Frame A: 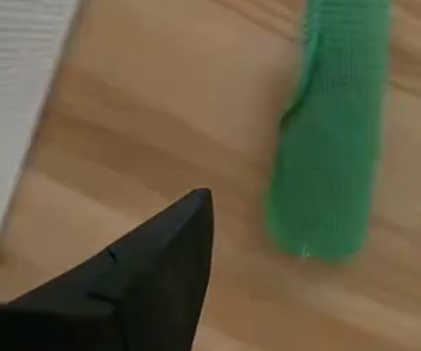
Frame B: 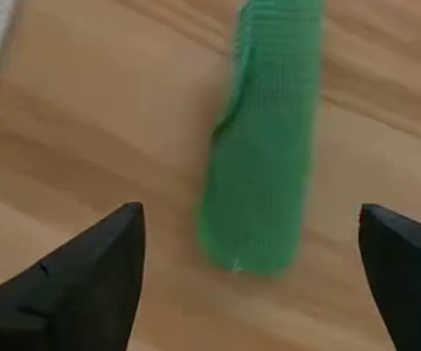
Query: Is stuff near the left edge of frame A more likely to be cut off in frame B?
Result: Yes
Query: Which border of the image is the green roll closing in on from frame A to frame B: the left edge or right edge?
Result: Left edge
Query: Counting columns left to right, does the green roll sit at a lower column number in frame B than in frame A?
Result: Yes
